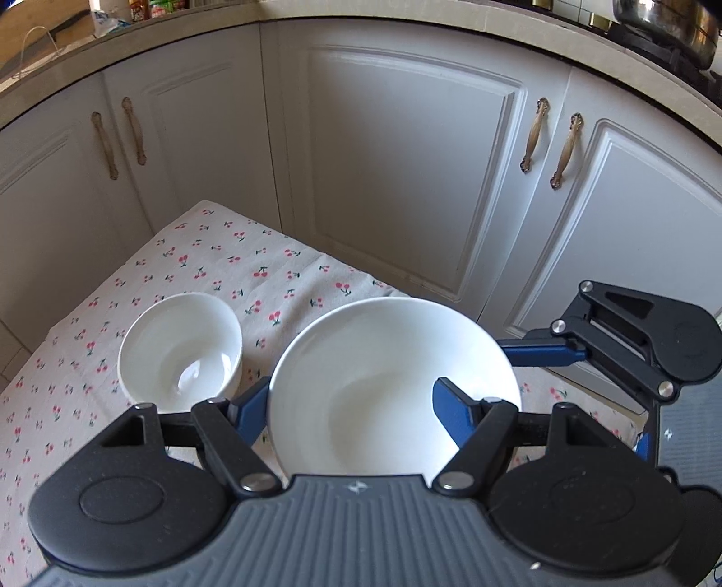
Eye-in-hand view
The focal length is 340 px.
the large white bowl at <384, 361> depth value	176 mm
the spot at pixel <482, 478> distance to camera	60 mm
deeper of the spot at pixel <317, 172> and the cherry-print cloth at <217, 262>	the spot at pixel <317, 172>
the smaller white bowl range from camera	274 mm
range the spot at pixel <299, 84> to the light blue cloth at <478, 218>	no light blue cloth in this image
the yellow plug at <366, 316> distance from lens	not found
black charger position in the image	can't see any black charger
